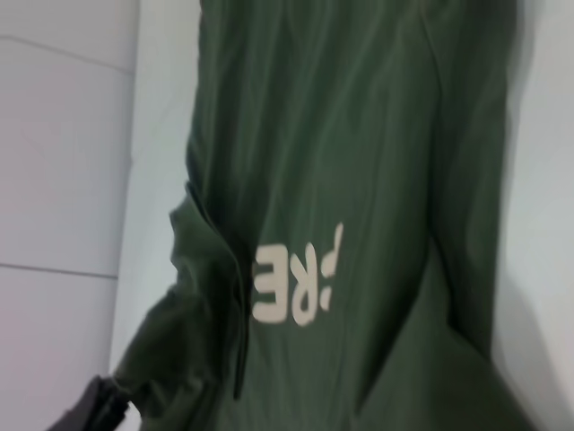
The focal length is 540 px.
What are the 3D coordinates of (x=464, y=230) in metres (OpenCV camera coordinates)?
(0.075, 0.005, 0.239)

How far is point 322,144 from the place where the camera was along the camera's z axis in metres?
0.362

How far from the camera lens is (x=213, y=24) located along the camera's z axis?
0.621 m

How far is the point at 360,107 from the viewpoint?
1.073 ft

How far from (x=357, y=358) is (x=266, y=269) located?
143mm

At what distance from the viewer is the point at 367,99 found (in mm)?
322

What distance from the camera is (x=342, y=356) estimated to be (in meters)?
0.307

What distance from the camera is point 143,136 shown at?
0.907 m

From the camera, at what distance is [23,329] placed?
2.904 ft

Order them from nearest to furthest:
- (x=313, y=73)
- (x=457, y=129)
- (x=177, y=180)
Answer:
(x=457, y=129) → (x=313, y=73) → (x=177, y=180)

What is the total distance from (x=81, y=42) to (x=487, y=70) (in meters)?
0.968

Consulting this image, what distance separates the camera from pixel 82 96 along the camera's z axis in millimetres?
1016

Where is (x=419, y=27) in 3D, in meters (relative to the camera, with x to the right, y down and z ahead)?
(0.066, -0.100, 0.286)

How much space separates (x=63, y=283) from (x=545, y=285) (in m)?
0.871

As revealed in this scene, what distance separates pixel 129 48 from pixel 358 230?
0.913 metres

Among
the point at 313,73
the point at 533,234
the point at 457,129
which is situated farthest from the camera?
the point at 313,73

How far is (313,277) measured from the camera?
350 millimetres

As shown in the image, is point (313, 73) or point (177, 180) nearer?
point (313, 73)

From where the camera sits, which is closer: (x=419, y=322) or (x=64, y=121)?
(x=419, y=322)

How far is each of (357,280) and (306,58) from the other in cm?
18.2

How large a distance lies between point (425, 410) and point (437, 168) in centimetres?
11.0

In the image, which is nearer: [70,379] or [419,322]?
[419,322]

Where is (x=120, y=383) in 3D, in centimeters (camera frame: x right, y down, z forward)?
(-13.1, 12.6, 41.9)
